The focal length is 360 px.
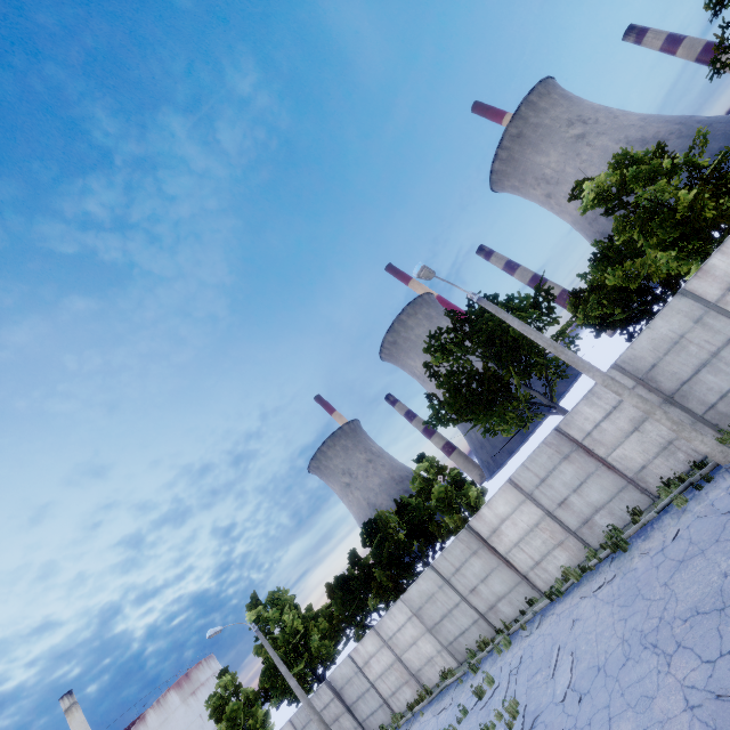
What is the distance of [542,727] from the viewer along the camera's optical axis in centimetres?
903

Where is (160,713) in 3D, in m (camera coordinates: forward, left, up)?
(51.50, 28.89, -49.17)

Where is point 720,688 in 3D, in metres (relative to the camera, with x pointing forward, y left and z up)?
(5.90, -5.75, -5.23)

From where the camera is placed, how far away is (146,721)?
5128cm

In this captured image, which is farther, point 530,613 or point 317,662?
point 317,662

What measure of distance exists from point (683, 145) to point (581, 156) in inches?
635

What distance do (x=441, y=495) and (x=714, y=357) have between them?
14456 millimetres

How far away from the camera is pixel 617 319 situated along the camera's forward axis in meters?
16.8

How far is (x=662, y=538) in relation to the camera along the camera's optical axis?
10.4m

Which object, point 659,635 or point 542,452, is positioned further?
point 542,452

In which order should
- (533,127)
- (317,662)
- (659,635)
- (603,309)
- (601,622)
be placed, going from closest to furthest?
(659,635), (601,622), (603,309), (317,662), (533,127)

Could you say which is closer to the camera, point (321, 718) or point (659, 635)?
point (659, 635)

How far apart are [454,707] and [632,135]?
92.4m

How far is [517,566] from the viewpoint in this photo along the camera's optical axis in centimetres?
1491

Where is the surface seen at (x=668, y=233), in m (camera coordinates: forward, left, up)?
(11.60, -9.66, 4.19)

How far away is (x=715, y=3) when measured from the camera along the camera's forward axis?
42.7 ft

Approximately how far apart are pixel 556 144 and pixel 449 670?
303 ft

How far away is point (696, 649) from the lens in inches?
272

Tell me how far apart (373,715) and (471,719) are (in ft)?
36.4

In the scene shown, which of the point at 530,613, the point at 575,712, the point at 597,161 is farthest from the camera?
the point at 597,161

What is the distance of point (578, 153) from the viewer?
74.3m

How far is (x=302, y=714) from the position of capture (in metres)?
23.0

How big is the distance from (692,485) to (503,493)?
238 inches
